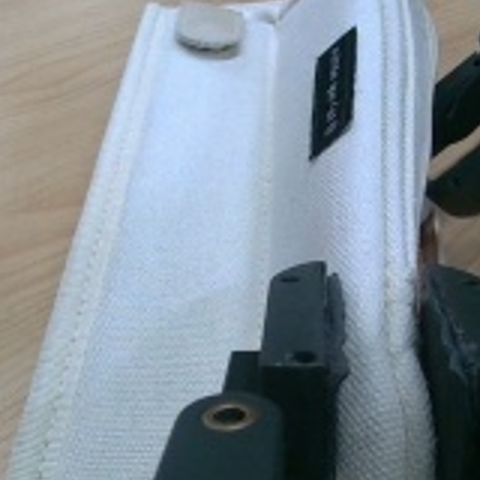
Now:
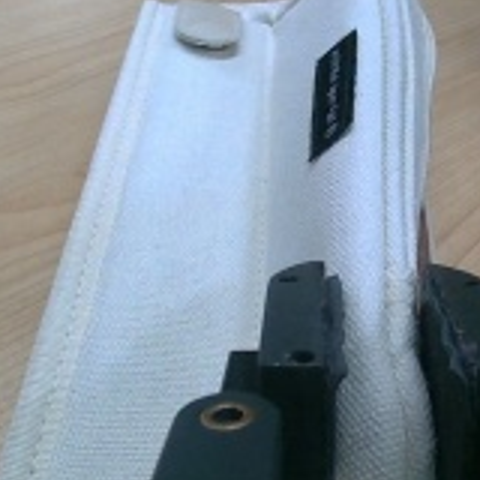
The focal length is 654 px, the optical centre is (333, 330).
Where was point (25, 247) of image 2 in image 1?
[54, 245]
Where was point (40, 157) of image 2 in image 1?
[67, 157]
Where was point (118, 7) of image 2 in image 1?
[141, 9]
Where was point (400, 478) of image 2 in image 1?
moved
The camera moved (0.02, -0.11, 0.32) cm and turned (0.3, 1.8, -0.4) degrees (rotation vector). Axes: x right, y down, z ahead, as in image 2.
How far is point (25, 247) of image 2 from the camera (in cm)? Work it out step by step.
Match in image 1: (54, 245)
Lens distortion: small
Without the rotation = (54, 245) rotated by (-0.3, -1.8, 0.4) degrees = (30, 245)
Disparity in x = 30 - 25 = 5 px, too small to triangulate
Depth ≈ 19.8 cm
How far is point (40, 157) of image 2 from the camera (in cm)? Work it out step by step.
Match in image 1: (67, 157)
Lens distortion: small
Without the rotation = (67, 157) rotated by (-0.3, -1.8, 0.4) degrees = (44, 156)
Disparity in x = 44 - 40 = 4 px, too small to triangulate
Depth ≈ 22.0 cm
